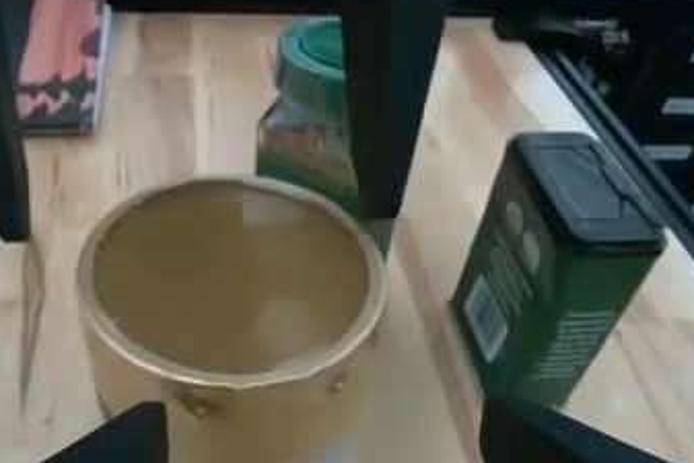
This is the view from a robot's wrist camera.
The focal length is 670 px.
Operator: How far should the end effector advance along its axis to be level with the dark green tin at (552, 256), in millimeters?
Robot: about 95 millimeters
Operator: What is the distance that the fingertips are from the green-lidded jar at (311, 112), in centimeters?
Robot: about 11.9 centimeters
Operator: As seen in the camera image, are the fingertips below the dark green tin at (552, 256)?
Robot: yes
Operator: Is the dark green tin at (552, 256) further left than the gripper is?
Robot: no
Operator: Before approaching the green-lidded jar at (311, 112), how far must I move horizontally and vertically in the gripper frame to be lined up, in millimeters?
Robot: 3 millimeters to the right / 44 millimeters up
